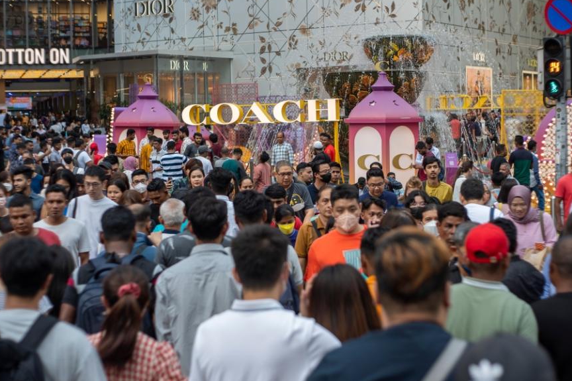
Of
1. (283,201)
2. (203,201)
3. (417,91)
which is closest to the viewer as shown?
(203,201)

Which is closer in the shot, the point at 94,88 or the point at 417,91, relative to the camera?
the point at 417,91

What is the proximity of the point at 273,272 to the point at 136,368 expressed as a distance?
847 millimetres

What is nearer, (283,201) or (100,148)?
(283,201)

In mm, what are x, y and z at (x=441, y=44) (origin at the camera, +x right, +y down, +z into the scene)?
(5249, -4903, 30540)

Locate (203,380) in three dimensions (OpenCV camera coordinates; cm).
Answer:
(-33, 75, 359)

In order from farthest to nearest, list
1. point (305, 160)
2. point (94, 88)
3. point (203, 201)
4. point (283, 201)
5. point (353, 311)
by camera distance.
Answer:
point (94, 88), point (305, 160), point (283, 201), point (203, 201), point (353, 311)

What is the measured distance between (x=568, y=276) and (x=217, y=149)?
53.9ft

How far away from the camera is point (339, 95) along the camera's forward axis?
26288 millimetres

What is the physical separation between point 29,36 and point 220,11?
15063 mm

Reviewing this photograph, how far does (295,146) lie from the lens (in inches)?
901

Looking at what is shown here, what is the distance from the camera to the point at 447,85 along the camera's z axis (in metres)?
29.8

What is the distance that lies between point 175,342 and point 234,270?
4.28ft

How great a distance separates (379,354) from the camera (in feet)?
8.85

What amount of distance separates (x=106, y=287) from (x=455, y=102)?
23478mm

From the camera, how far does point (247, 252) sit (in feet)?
12.0

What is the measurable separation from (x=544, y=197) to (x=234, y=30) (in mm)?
20770

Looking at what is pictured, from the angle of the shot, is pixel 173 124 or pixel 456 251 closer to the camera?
pixel 456 251

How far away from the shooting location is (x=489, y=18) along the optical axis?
3520cm

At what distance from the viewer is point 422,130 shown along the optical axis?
84.8 ft

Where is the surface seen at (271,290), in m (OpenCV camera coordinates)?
(-0.06, 0.40, 3.60)

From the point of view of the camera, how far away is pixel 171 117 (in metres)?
22.4

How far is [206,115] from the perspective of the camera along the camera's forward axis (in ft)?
71.6
